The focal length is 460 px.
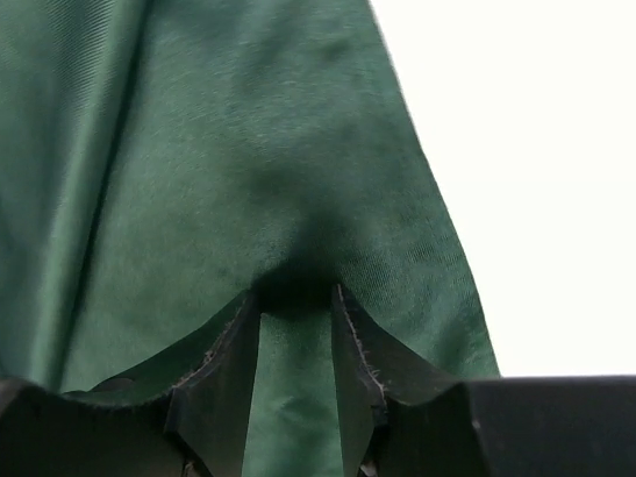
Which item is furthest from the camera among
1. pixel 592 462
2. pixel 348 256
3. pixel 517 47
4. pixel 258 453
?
pixel 258 453

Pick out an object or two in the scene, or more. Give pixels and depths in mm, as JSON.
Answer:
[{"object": "napkin", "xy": [170, 133], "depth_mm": 131}]

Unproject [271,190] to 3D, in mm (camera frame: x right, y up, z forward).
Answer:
(-14, 14, 135)

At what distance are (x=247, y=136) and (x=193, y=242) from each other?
3.8 cm

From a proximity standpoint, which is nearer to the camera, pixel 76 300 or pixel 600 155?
pixel 600 155

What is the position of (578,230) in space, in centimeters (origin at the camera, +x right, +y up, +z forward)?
(7.9, 0.2, 13.9)

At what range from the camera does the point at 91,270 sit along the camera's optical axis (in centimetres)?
15.1

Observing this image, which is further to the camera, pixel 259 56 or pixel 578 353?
pixel 578 353

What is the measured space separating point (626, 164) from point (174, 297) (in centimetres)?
14.3

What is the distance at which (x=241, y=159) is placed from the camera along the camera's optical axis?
0.432 feet

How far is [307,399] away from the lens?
16.6 cm

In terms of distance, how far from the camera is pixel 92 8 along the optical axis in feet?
0.389

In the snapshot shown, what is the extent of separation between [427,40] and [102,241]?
11.4 centimetres

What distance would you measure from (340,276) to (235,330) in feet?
0.161

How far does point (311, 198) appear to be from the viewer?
5.34 inches

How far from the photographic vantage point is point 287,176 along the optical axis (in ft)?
0.436

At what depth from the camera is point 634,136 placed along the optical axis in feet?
0.423

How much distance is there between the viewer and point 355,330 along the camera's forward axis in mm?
104
